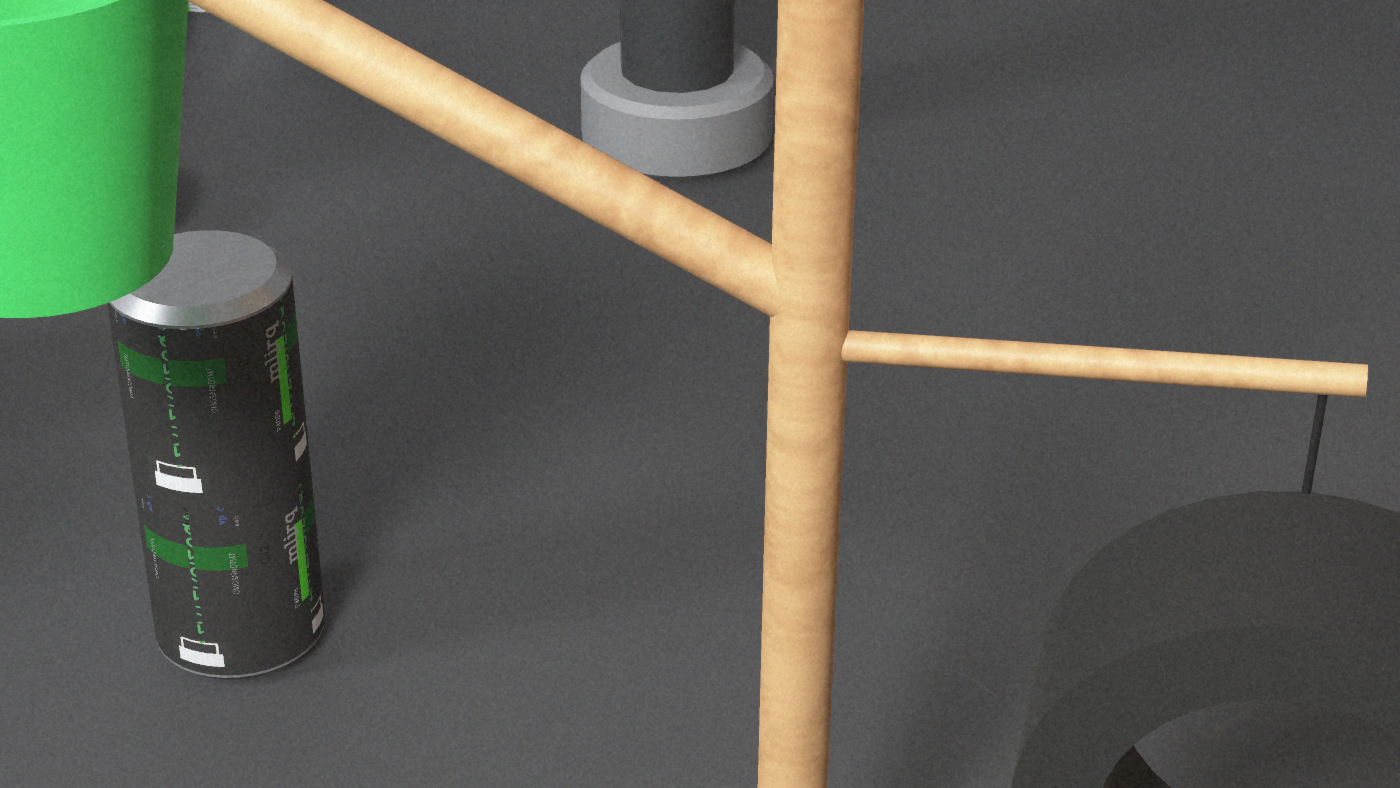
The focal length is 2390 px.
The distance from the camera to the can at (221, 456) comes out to 695 mm.
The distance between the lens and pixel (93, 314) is 931 mm.
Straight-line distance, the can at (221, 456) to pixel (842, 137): 281 mm.
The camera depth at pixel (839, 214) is 489 mm.
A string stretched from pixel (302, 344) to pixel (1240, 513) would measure 491 mm.
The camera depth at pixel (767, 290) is 501 mm.
